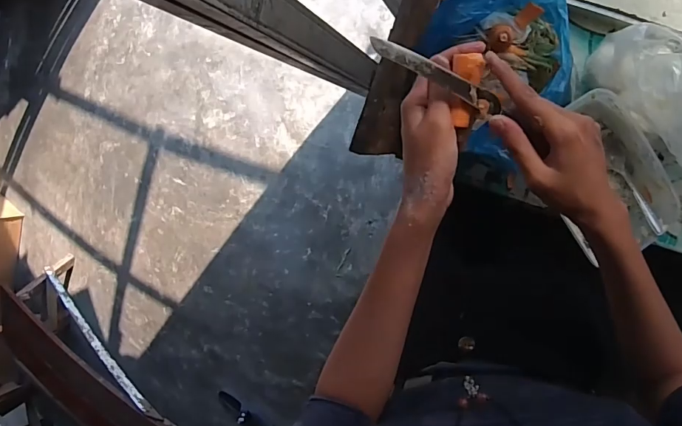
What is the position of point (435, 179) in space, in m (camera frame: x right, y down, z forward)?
(0.069, -0.024, 0.328)

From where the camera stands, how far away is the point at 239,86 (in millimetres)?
1573

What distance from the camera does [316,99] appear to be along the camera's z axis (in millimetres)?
1501

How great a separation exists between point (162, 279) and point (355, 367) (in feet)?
5.399

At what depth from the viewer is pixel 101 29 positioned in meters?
1.745

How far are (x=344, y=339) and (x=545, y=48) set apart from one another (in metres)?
0.400

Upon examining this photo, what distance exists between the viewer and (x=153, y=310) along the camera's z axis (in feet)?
6.153

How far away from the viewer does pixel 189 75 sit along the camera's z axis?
1615 mm

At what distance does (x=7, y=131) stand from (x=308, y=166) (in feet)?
6.532

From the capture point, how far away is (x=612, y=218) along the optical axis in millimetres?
314

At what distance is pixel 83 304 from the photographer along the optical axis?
6.692 ft

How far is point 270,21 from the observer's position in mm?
231

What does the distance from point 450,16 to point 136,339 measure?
2.011 m

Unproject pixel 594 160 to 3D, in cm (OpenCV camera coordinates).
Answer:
(19.5, -3.4, 31.1)

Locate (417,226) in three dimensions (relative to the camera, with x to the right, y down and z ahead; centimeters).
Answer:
(5.7, 1.1, 34.1)

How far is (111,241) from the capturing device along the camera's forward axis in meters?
1.858
